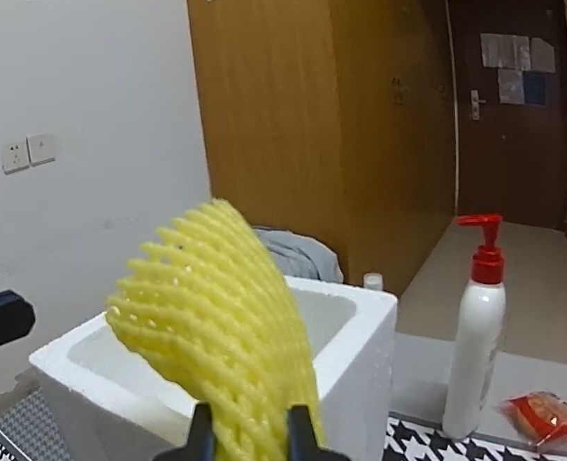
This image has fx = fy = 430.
The scene depth at the white pump bottle located at (477, 348) is 0.301 m.
The estimated distance from the white foam box located at (361, 334) to the white pump bottle located at (477, 348) is 0.137 m.
Seen from the camera, of the surface at (159, 154) and the red packet located at (547, 418) the further one is the surface at (159, 154).
distance from the red packet located at (547, 418) to the surface at (101, 338) is roughly 0.374 m
The straight-line distance between the surface at (449, 225) and the surface at (159, 154) is 2.589 m.
Of the pair the white foam box located at (361, 334) and the surface at (463, 133), the one farther out is the surface at (463, 133).
Checking the surface at (101, 338) against the surface at (560, 83), the one with less depth is the surface at (101, 338).
